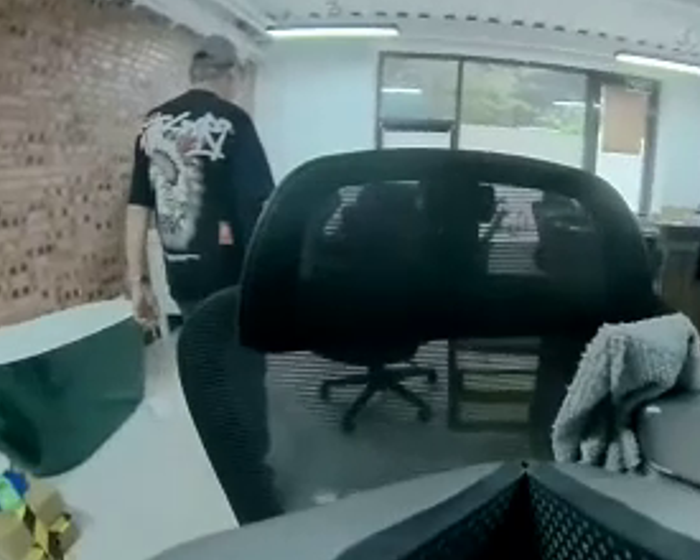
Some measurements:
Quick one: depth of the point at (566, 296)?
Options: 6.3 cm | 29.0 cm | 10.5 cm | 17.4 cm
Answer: 29.0 cm
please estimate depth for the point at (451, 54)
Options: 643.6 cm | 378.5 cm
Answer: 378.5 cm
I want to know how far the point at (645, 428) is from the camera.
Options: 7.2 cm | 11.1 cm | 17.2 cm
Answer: 11.1 cm
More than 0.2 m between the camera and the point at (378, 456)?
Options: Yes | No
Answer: Yes
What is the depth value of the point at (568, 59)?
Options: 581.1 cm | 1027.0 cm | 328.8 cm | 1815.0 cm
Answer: 328.8 cm
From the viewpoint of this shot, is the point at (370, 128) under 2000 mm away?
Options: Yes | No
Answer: No
